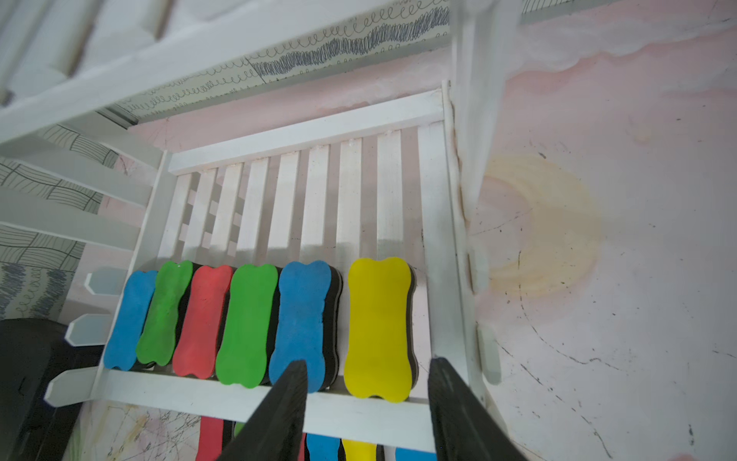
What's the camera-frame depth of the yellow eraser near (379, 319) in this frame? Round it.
Its depth is about 0.15 meters.
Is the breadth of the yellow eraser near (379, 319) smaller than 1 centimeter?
No
